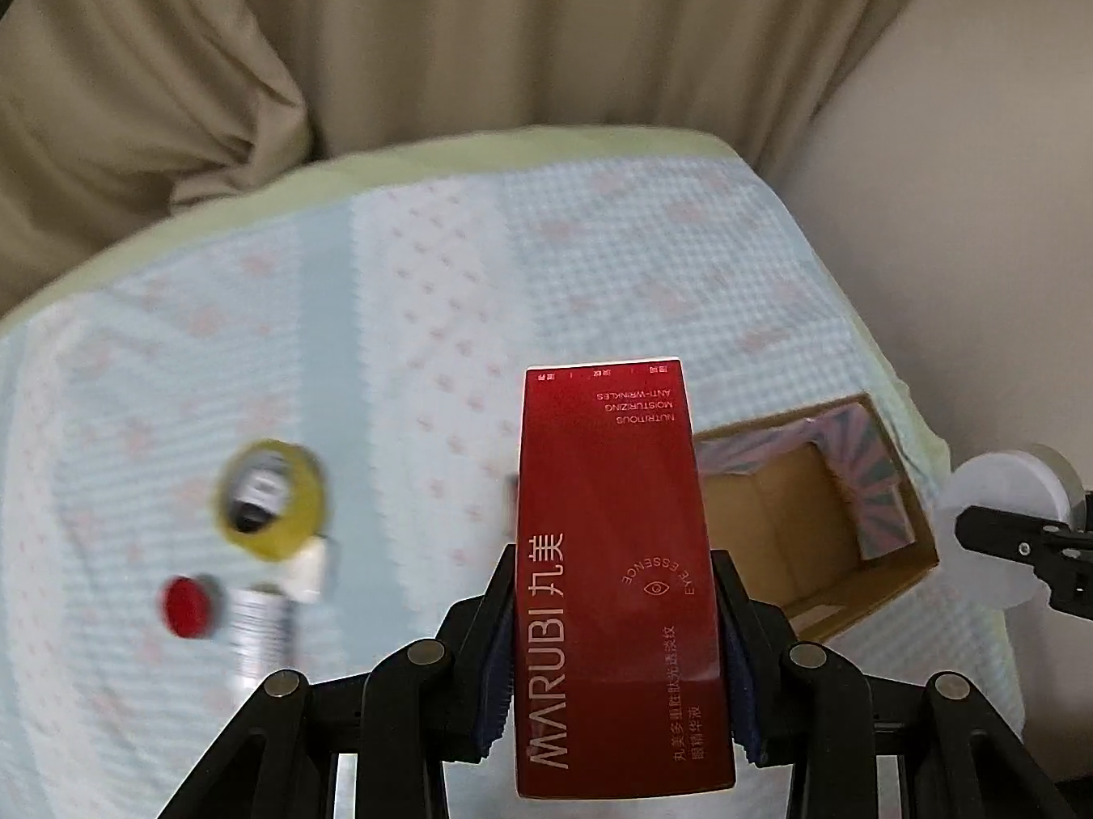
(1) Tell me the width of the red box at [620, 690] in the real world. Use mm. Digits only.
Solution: 37
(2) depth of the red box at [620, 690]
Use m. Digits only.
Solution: 0.079
